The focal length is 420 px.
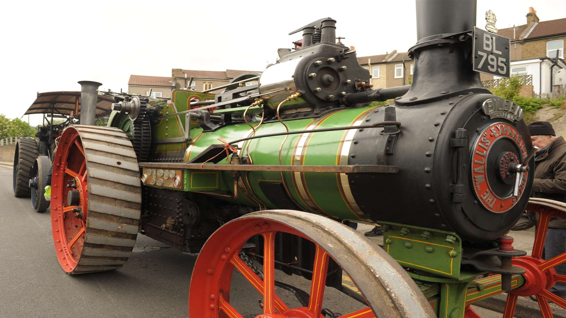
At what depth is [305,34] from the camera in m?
2.88

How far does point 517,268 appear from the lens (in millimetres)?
1939

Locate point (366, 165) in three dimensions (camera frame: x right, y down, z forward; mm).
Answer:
(349, 29, 1730)

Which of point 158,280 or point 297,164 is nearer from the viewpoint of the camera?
point 297,164

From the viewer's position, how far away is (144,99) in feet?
12.7

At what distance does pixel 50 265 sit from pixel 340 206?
339cm

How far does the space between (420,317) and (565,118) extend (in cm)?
1541

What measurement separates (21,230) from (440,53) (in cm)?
618

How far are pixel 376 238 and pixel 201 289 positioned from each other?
3.63 meters

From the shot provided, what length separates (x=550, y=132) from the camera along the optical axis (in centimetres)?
349

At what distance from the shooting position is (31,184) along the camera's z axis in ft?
25.0

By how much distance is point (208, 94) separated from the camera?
13.2 ft

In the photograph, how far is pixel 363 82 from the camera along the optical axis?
108 inches

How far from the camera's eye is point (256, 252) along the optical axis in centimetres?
250

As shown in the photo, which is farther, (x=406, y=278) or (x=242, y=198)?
(x=242, y=198)

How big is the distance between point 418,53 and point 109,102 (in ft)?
23.8

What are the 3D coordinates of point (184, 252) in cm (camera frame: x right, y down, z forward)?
(-115, 109, 482)

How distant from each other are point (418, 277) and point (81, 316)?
2405mm

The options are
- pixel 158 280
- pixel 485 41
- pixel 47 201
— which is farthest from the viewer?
pixel 47 201

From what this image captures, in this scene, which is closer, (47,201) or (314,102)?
(314,102)

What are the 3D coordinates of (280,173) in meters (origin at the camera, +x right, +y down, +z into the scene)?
(-0.02, 0.09, 2.50)

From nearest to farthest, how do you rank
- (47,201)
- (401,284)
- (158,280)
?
(401,284)
(158,280)
(47,201)

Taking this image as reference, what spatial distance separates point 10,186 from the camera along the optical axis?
40.4ft
